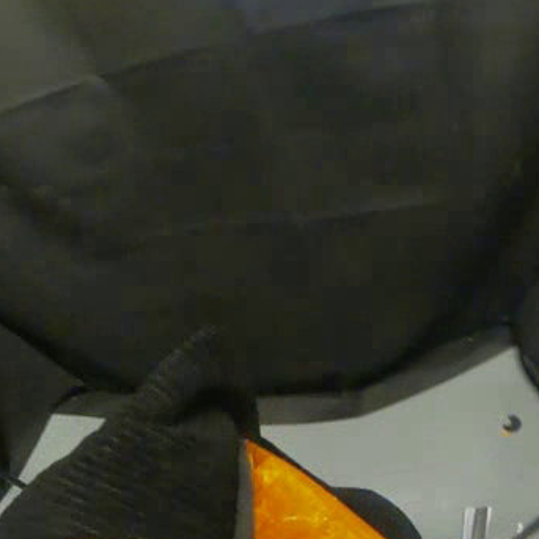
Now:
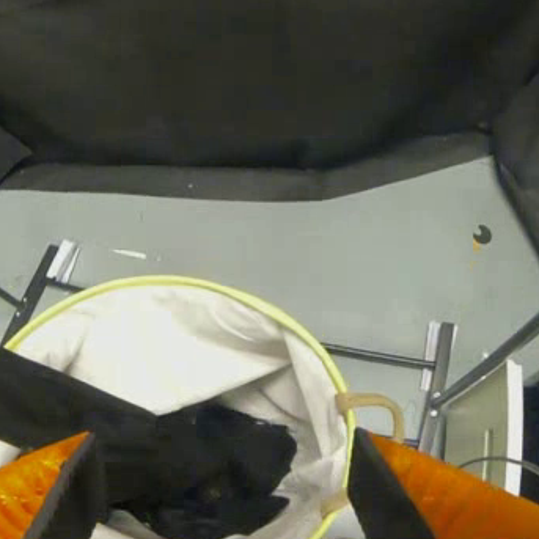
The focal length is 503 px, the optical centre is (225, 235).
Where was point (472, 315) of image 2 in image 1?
[504, 496]
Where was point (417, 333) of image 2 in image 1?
[454, 519]
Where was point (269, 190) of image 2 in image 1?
[309, 410]
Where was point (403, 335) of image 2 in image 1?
[441, 523]
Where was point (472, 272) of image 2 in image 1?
[503, 459]
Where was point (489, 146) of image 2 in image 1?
[512, 338]
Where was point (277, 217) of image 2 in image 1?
[319, 435]
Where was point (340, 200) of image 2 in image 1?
[376, 412]
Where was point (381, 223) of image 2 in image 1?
[416, 429]
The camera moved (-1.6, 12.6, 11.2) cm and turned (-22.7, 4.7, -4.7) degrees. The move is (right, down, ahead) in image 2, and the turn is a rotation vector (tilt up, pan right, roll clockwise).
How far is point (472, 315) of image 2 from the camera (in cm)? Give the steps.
Same point in image 1: (504, 496)
Lens distortion: too large to triangulate
Estimated depth ≈ 91.3 cm
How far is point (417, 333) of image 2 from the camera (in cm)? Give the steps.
Same point in image 1: (454, 519)
Lens distortion: too large to triangulate
Estimated depth ≈ 90.9 cm
